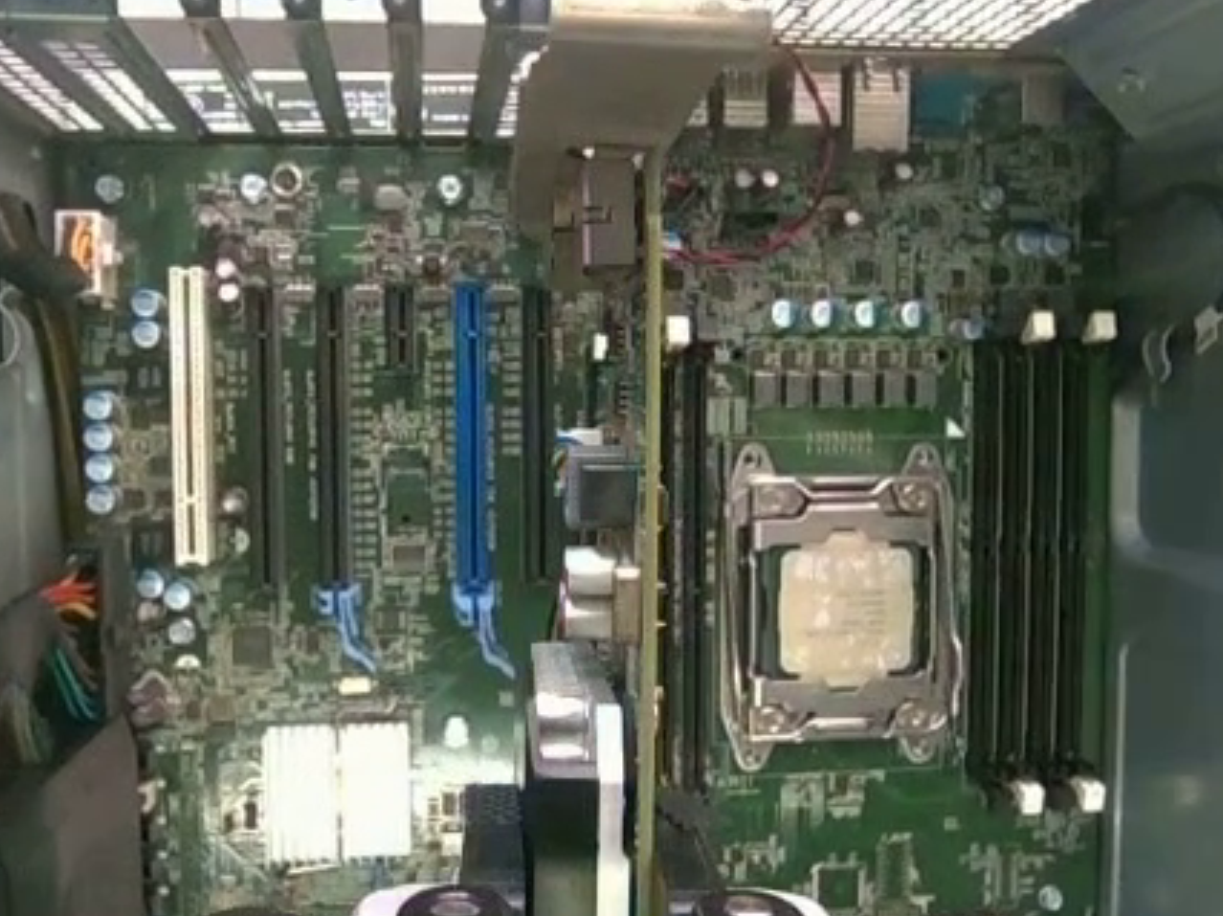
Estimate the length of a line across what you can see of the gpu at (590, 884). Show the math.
Actual size ≈ 1.1 cm
Edges: (530, 887), (628, 883)
Size in pixels = √((628 - 530)² + (887 - 883)²) = 98 px
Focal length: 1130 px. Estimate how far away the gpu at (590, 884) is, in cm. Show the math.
Distance from the camera = focal length · actual size / size in pixels = 1130 · 1.1 / 98 = 12.7 cm
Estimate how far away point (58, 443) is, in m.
0.327
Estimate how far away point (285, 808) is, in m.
0.341
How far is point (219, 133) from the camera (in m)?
0.326
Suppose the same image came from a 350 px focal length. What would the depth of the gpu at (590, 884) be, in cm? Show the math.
Distance from the camera = focal length · actual size / size in pixels = 350 · 1.1 / 98 = 3.9 cm
